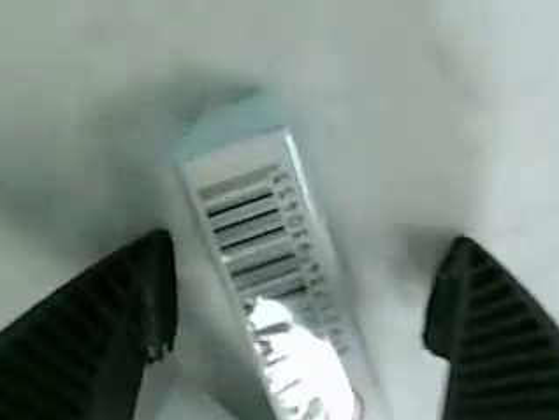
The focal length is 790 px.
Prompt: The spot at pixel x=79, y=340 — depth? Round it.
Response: 11 centimeters

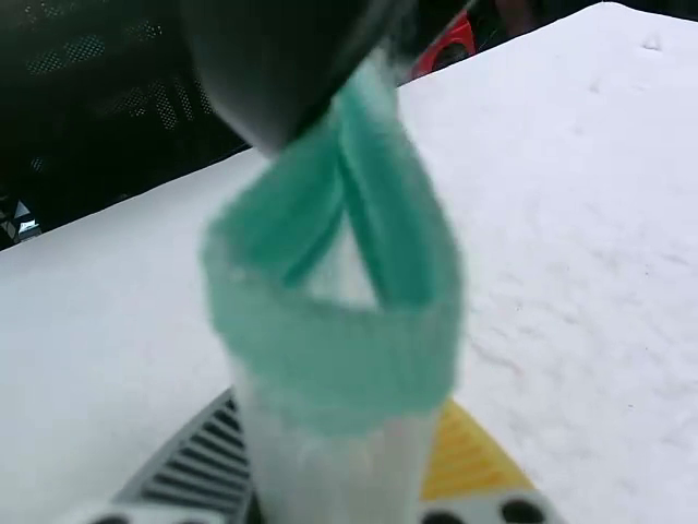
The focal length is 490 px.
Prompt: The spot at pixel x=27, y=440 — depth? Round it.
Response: 28 centimeters

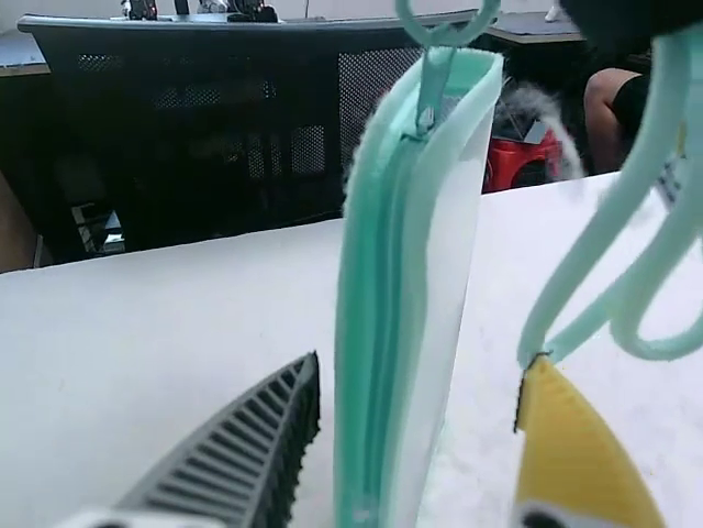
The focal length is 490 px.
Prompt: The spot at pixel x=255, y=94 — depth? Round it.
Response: 58 centimeters

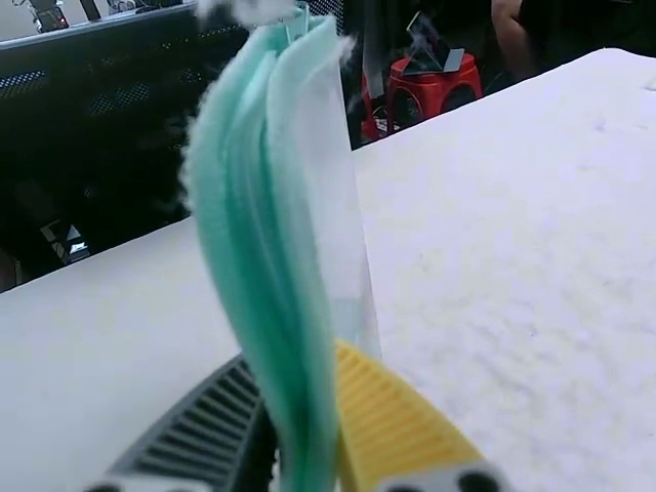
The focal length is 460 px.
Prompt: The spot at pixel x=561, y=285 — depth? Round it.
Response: 32 centimeters

